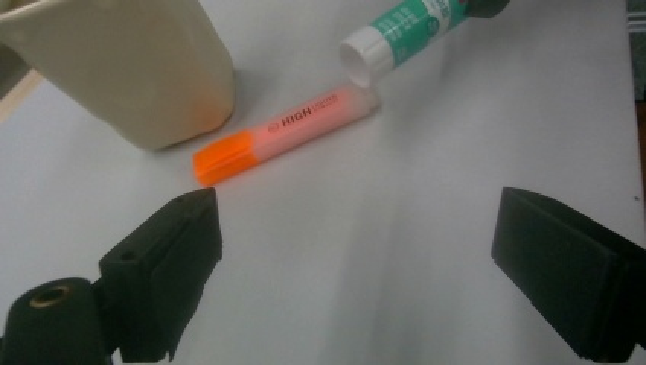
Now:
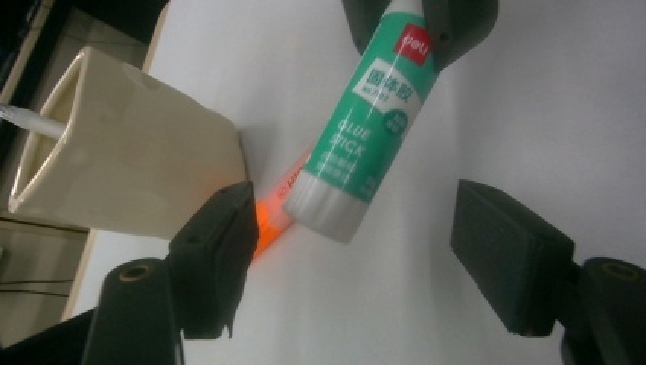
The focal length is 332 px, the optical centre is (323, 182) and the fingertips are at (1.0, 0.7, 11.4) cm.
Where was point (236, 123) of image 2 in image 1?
[235, 63]
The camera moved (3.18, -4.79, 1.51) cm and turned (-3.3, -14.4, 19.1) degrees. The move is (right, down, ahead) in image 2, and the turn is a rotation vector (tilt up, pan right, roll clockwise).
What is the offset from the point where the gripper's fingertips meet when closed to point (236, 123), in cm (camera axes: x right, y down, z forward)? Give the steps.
In image 1: (235, 63)
Lens distortion: small
With the camera's turn undone = (235, 63) rotated by (3.3, 14.4, -19.1) degrees = (282, 69)
Parallax in y = 69 - 123 = -54 px
Pixels from centre = 69 - 182 = -113 px
Depth = (focal length × move down - pixels from centre × move ahead) / parallax = (332 × (-4.79) - (-113) × 1.51) / (-54) = (-1590.28 - (-170.63)) / (-54) = -1419.65 / (-54) = 26.3 cm
Right of the camera = (x - centre x) × depth / focal length = (236 - 323) × 26.3 / 332 = -6.9 cm
Down from the camera = (y - centre y) × depth / focal length = (123 - 182) × 26.3 / 332 = -4.7 cm
Offset = (right, down, depth) - fingertips = (-6.9, -4.7, 26.3) - (1.0, 0.7, 11.4) = (-7.9, -5.4, 14.9) cm
Between the fingers? no
